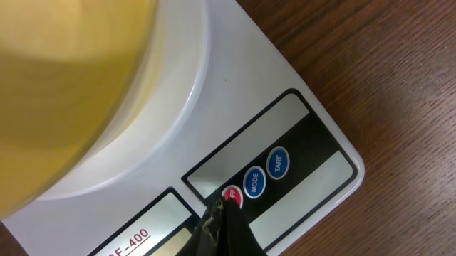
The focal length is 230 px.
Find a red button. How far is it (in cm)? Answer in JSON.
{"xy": [231, 192], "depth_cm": 11.0}
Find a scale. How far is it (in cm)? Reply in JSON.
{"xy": [260, 149], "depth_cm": 11.0}
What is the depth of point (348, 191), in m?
0.115
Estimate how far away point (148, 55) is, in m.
0.093
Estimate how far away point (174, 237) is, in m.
0.110
